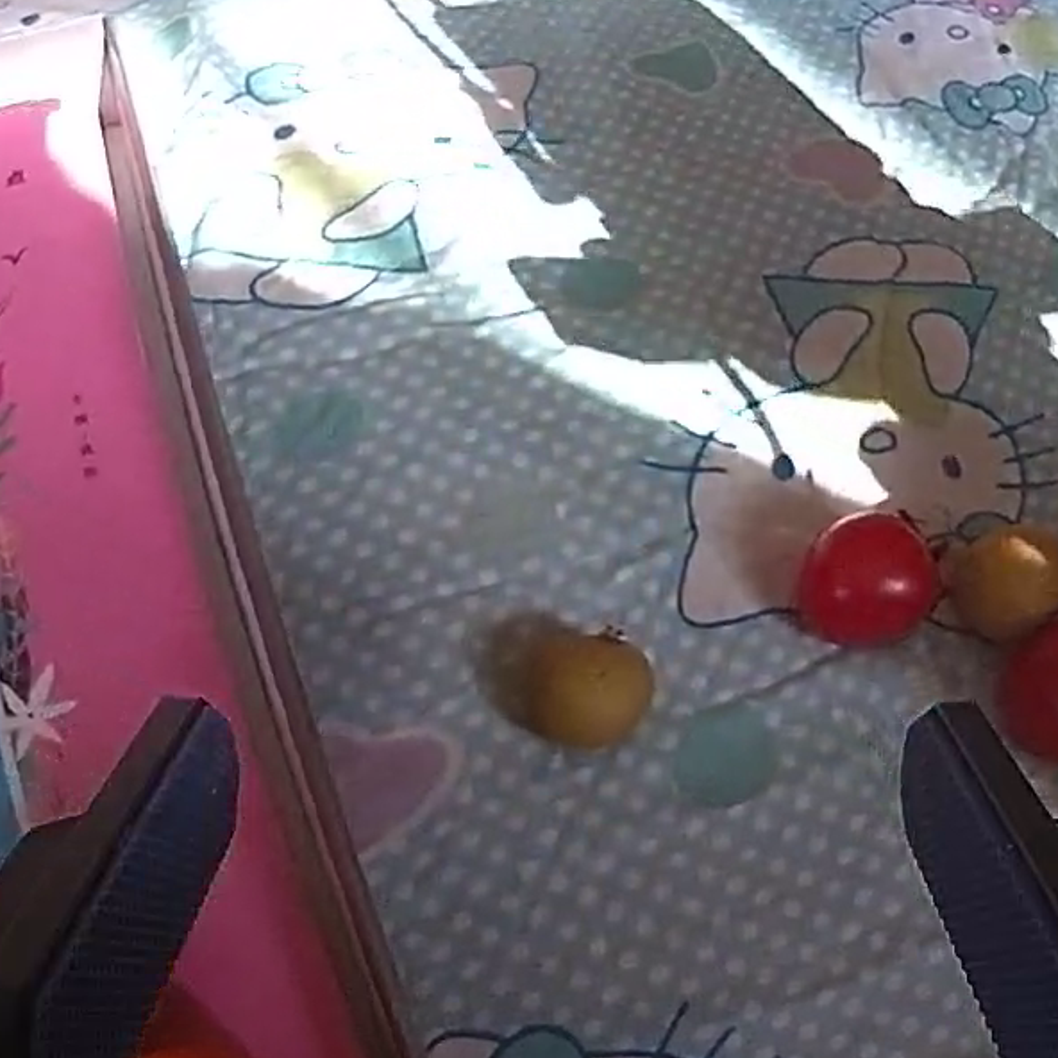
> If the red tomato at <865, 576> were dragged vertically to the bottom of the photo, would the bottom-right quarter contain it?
yes
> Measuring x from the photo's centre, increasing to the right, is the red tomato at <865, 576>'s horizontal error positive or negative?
positive
